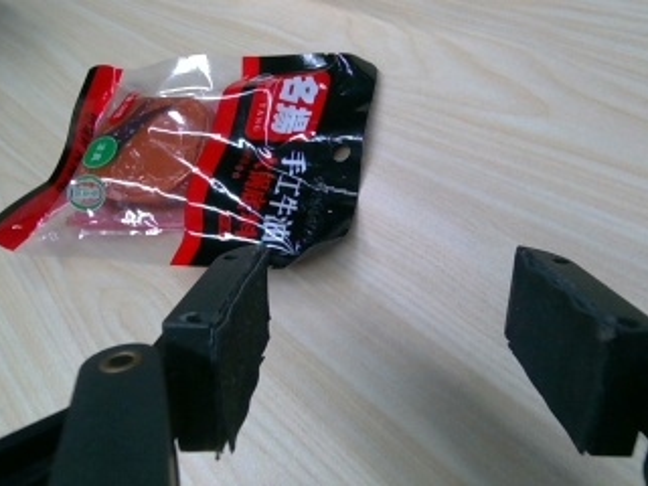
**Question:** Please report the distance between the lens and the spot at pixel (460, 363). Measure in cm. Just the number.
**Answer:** 13.8

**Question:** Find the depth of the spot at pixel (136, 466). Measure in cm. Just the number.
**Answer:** 4.8

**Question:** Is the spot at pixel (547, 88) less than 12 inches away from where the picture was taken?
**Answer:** Yes.

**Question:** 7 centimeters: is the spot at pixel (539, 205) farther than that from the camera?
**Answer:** Yes.

